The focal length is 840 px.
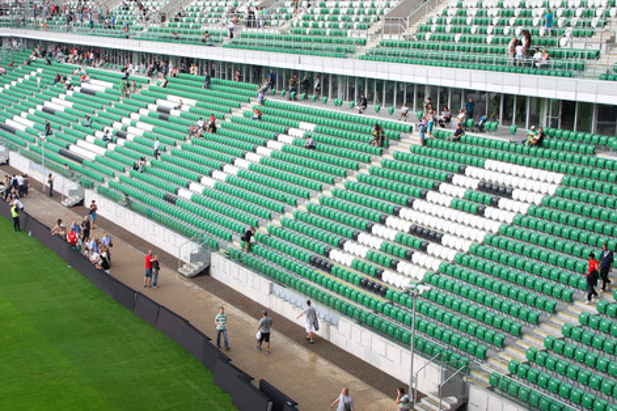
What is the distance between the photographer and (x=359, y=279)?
26636mm

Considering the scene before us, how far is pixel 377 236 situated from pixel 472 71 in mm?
7168

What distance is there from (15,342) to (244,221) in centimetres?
1124

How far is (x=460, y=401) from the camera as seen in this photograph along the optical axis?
66.4 feet

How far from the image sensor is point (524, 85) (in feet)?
93.0

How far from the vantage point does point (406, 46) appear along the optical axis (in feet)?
118

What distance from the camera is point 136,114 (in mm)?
48449

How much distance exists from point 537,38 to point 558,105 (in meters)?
3.58

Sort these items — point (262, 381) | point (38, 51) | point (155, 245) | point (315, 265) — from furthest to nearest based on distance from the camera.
point (38, 51) → point (155, 245) → point (315, 265) → point (262, 381)

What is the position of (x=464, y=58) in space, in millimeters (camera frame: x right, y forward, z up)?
(5863, 31995, 5550)

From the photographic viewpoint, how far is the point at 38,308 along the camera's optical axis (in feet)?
88.0

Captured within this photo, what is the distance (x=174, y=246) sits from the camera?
3331 cm

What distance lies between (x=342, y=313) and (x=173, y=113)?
77.2 feet

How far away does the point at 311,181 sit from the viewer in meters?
32.8

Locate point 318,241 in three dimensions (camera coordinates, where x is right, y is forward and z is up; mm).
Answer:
(366, 29596, -1269)

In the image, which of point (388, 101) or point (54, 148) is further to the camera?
point (54, 148)

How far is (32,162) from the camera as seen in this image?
47028 millimetres

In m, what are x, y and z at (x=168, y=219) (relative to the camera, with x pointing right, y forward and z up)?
(-5.84, 34.74, -0.57)

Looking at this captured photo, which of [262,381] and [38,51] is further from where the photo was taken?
[38,51]

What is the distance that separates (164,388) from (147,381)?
64cm

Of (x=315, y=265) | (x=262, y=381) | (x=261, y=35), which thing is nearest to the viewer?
(x=262, y=381)

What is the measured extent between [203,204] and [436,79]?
36.3 feet

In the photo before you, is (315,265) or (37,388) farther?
(315,265)
